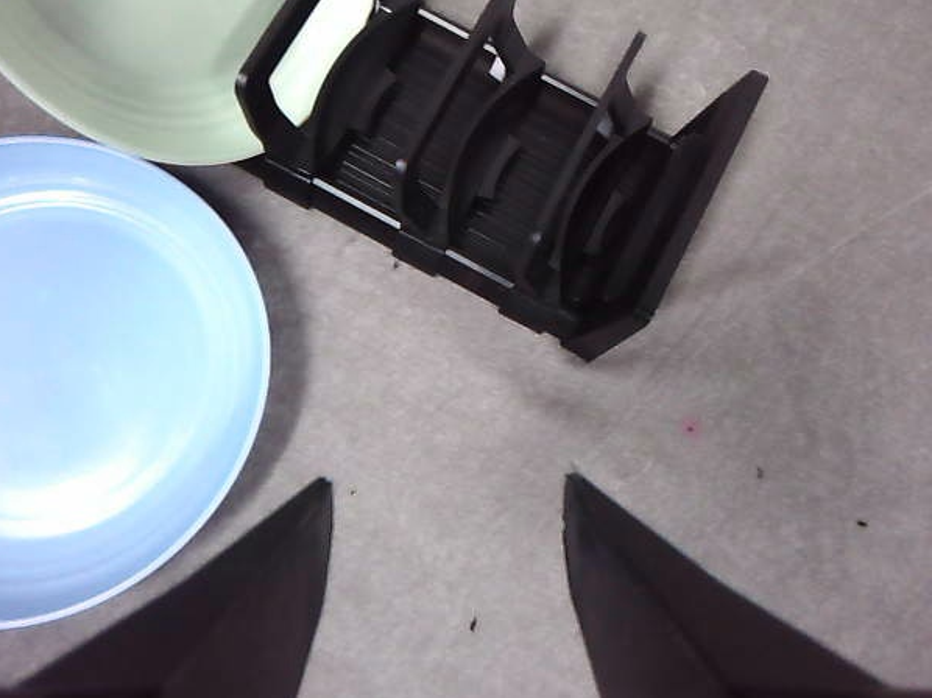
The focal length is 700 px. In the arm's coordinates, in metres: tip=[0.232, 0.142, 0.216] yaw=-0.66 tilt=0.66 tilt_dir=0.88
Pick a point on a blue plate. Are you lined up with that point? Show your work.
Blue plate: pixel (83, 371)
Where the gripper would land if lowered vertically: (430, 526)
Gap right in the picture ≈ -0.152 m
Gap up in the picture ≈ 0.063 m
Picture right, in the arm's axes = (cos(yaw), sin(yaw)) = (cos(-0.66), sin(-0.66)) = (0.790, -0.613)
Picture up, in the arm's axes = (-sin(yaw), cos(yaw)) = (0.613, 0.790)
Move = gap right · picture right + gap up · picture up = -0.152 · (0.790, -0.613) + 0.063 · (0.613, 0.790) = (-0.081, 0.143) m
Target = tip + move = (0.232, 0.142) + (-0.081, 0.143) = (0.151, 0.285) m
Length of the move = √((-0.081)² + 0.143²) = 0.164 m
Lined up (within 0.02 m)? 0.164 ≥ 0.02, so no
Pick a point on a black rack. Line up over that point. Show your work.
Black rack: pixel (502, 176)
Where the gripper would land if lowered vertically: (430, 526)
Gap right in the picture ≈ 0.032 m
Gap up in the picture ≈ 0.164 m
Picture right, in the arm's axes = (cos(yaw), sin(yaw)) = (cos(-0.66), sin(-0.66)) = (0.790, -0.613)
Picture up, in the arm's axes = (-sin(yaw), cos(yaw)) = (0.613, 0.790)
Move = gap right · picture right + gap up · picture up = 0.032 · (0.790, -0.613) + 0.164 · (0.613, 0.790) = (0.126, 0.110) m
Target = tip + move = (0.232, 0.142) + (0.126, 0.110) = (0.358, 0.252) m
Length of the move = √(0.126² + 0.110²) = 0.167 m
Lined up before the move (within 0.02 m)? 0.167 ≥ 0.02, so no
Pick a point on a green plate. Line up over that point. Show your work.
Green plate: pixel (120, 47)
Where the gripper would land if lowered vertically: (430, 526)
Gap right in the picture ≈ -0.128 m
Gap up in the picture ≈ 0.181 m
Picture right, in the arm's axes = (cos(yaw), sin(yaw)) = (cos(-0.66), sin(-0.66)) = (0.790, -0.613)
Picture up, in the arm's axes = (-sin(yaw), cos(yaw)) = (0.613, 0.790)
Move = gap right · picture right + gap up · picture up = -0.128 · (0.790, -0.613) + 0.181 · (0.613, 0.790) = (0.010, 0.221) m
Target = tip + move = (0.232, 0.142) + (0.010, 0.221) = (0.242, 0.363) m
Length of the move = √(0.010² + 0.221²) = 0.221 m
Lined up before the move (within 0.02 m)? 0.221 ≥ 0.02, so no
